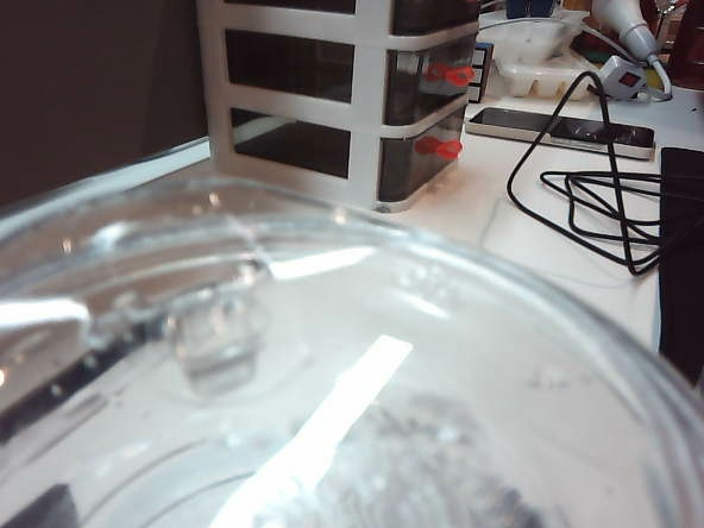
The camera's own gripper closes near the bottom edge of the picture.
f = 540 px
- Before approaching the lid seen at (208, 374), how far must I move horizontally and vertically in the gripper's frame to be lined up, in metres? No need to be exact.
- Left: 0.04 m and down: 0.06 m
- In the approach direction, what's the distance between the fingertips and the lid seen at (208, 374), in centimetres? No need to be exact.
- 11 cm
